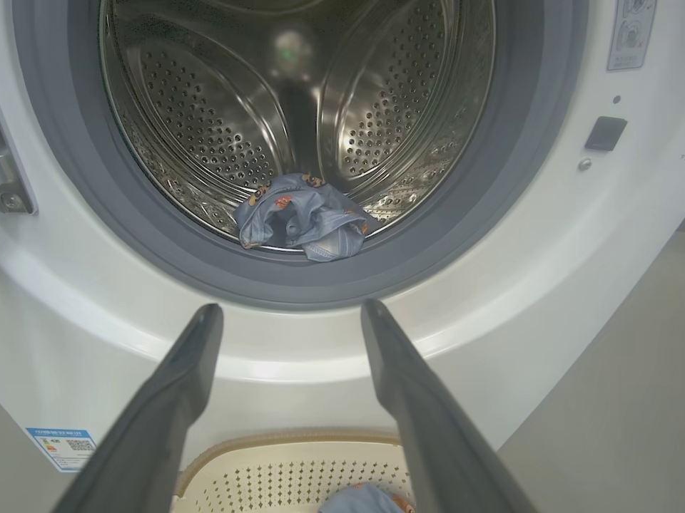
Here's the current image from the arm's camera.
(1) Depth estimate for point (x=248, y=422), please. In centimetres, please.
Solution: 36.1 cm
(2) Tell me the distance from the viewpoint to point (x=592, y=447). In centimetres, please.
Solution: 55.3 cm
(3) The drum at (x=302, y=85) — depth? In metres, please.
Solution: 0.468 m
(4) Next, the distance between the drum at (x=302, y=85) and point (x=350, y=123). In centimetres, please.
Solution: 8.7 cm
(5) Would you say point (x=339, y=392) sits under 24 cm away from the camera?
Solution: nope
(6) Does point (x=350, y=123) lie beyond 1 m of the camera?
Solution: nope
